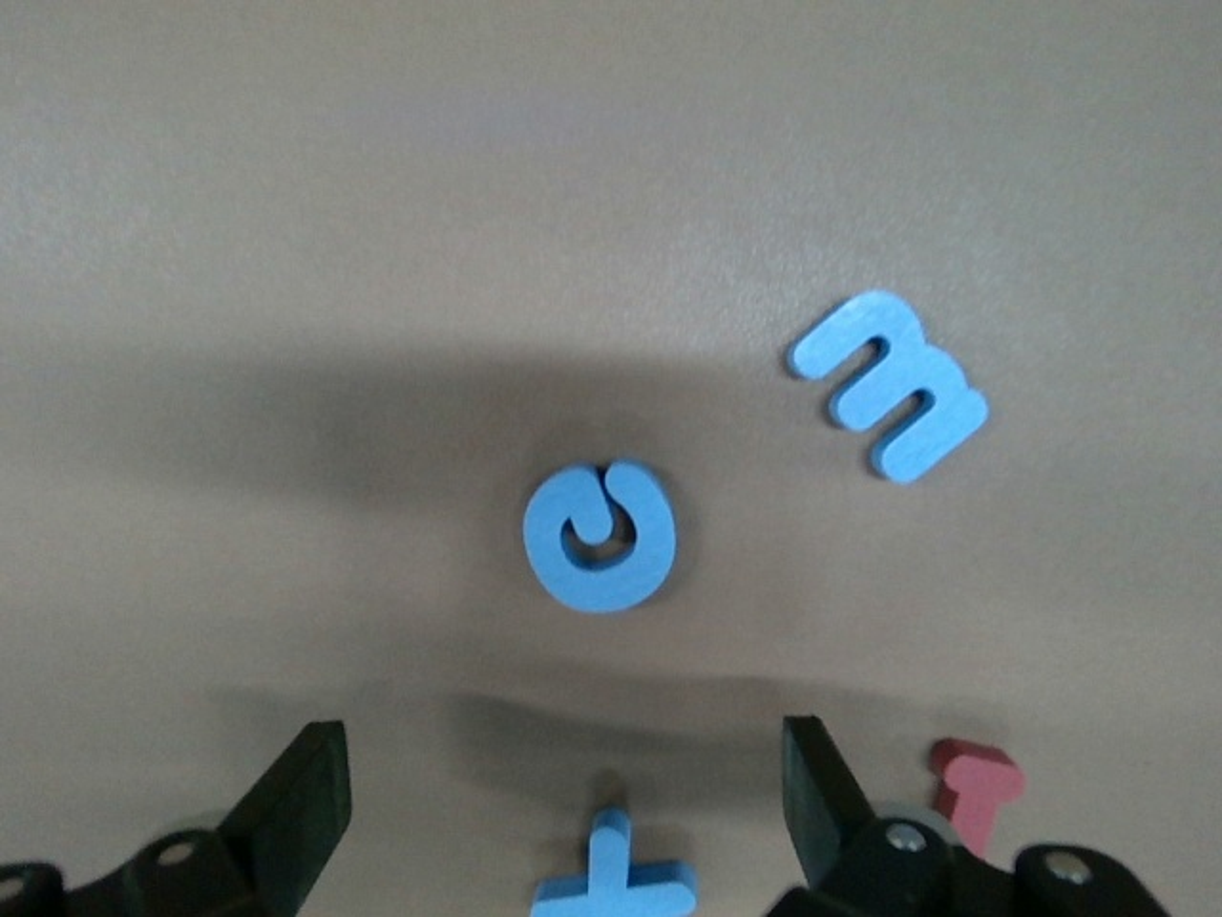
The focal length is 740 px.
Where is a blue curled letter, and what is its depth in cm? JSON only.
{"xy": [596, 587], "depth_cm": 15.4}
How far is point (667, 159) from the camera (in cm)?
14.8
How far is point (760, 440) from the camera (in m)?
0.155
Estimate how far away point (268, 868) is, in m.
0.115
